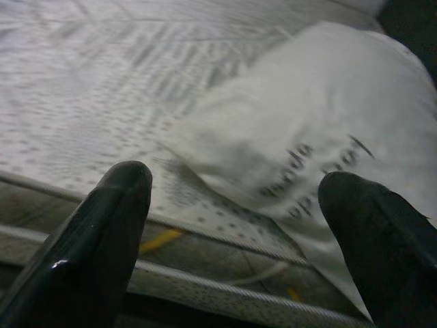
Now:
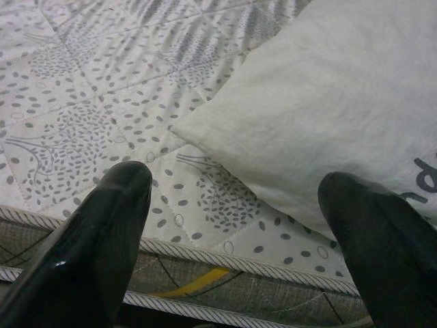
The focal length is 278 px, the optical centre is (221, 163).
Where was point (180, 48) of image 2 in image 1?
[159, 87]
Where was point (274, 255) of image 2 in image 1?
[211, 224]
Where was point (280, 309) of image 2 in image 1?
[213, 264]
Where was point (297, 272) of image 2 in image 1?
[226, 235]
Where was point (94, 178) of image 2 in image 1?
[91, 166]
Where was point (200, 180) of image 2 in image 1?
[165, 174]
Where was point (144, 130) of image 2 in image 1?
[128, 138]
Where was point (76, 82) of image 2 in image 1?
[82, 102]
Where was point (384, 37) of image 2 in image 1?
[277, 93]
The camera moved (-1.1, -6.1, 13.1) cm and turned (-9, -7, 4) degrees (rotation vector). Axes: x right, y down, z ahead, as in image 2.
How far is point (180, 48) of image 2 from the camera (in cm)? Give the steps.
Same point in image 1: (159, 87)
Lens distortion: small
With the camera's turn undone = (159, 87) rotated by (9, 7, -4) degrees = (185, 43)
Disparity in x = 185 - 180 = 5 px, too small to triangulate
Depth ≈ 38.0 cm
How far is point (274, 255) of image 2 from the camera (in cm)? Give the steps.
Same point in image 1: (211, 224)
Lens distortion: small
With the camera's turn undone = (211, 224) rotated by (9, 7, -4) degrees = (248, 179)
Disparity in y = 179 - 255 = -76 px
Pixels from centre = 179 - 163 = 16 px
Depth = (focal length · move down - pixels from centre · move ahead) / disparity = (278 · (-6.1) - 16 · 13.1) / (-76) = (-1695.8 - 209.6) / (-76) = -1905.4 / (-76) = 25.1 cm
